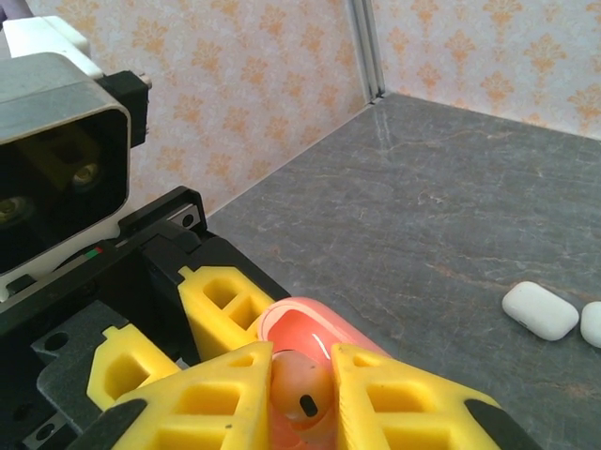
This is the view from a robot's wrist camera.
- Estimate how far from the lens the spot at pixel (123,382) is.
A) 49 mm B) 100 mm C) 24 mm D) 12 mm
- B) 100 mm
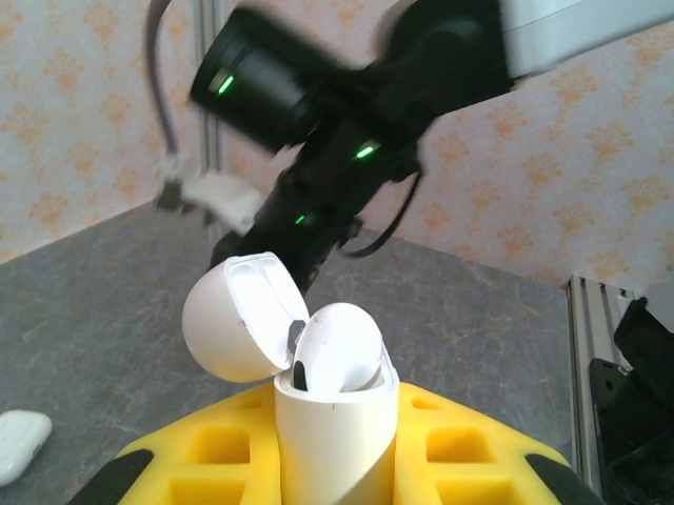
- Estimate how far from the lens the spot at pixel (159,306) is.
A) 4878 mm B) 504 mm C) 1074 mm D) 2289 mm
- B) 504 mm
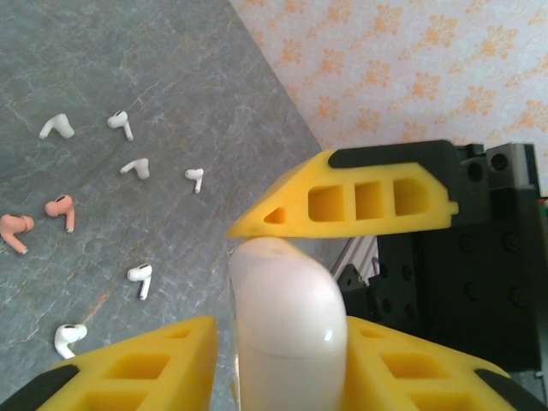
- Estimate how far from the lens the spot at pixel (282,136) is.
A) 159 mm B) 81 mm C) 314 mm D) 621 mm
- D) 621 mm
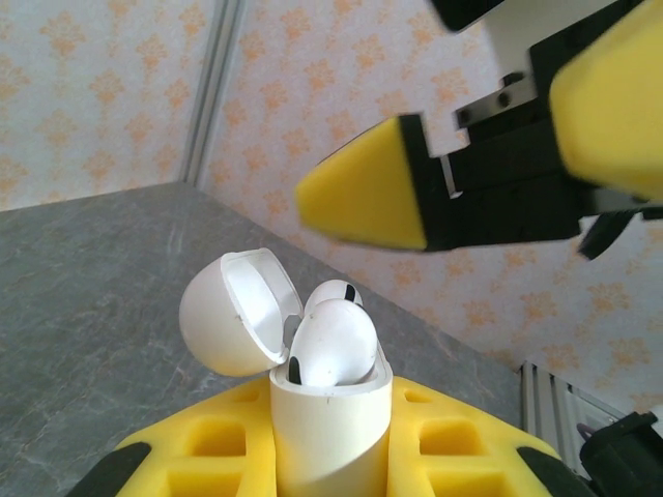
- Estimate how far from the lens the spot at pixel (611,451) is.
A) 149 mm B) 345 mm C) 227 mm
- B) 345 mm
